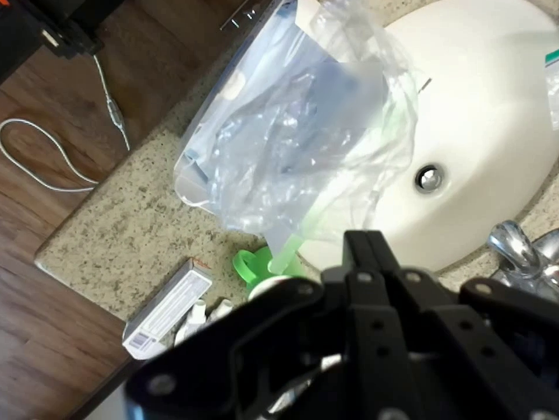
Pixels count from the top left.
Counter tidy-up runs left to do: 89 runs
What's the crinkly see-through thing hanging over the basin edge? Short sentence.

It's a clear plastic bag.

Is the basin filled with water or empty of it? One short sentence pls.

The basin is empty of water.

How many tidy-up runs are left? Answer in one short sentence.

There are 89 runs left.

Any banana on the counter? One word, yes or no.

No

Say how far point (438, 290) is from the smooth off-white sink near (479, 104). No need to be exact.

50 centimeters.

Give me the direct distance from point (161, 74) to point (412, 52). No need to be exact.

89 centimeters.

